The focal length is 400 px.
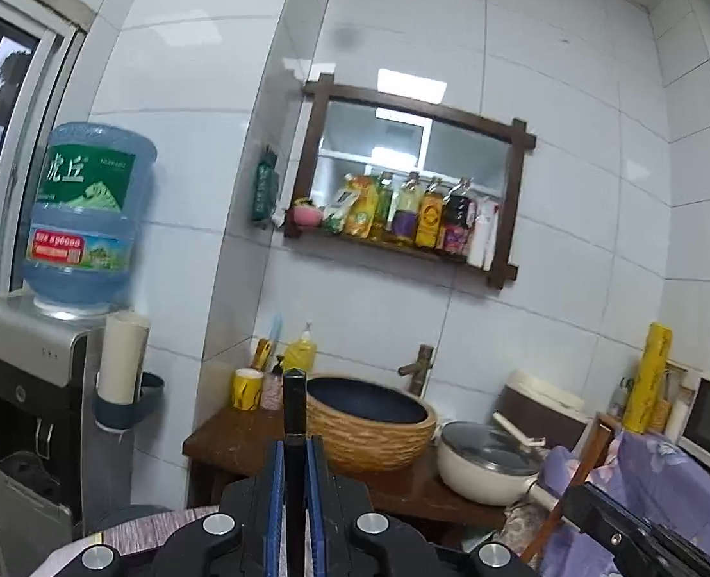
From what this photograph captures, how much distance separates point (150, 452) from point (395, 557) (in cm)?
102.0

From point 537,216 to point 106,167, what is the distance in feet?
4.064

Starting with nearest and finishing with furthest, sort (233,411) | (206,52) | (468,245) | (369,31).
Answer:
(206,52)
(233,411)
(468,245)
(369,31)

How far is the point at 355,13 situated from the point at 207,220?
40.68 inches

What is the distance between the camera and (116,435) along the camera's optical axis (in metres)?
0.741

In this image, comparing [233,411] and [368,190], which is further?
[368,190]

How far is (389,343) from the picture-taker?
48.52 inches

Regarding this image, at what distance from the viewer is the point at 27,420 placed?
0.600 metres

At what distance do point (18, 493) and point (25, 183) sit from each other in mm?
759

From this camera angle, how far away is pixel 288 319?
4.063ft

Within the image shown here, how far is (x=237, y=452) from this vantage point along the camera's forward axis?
811 mm

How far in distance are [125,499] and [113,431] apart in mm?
373

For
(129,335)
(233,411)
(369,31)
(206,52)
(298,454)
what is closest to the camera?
(298,454)

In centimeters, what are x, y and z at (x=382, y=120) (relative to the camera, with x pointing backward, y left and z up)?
(-122.5, -10.5, 56.0)

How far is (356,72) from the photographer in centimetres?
122.6

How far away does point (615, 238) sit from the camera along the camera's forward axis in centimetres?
121.2

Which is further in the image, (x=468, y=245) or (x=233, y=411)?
(x=468, y=245)

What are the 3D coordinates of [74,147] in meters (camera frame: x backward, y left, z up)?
(-0.589, 0.523, 0.301)

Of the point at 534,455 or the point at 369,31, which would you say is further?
the point at 369,31

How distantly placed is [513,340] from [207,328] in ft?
3.104

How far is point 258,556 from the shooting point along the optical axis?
0.209 feet

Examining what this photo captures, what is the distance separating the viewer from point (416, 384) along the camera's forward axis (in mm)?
1149

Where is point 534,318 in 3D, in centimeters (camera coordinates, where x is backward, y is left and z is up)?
(-122.6, -60.5, -8.2)
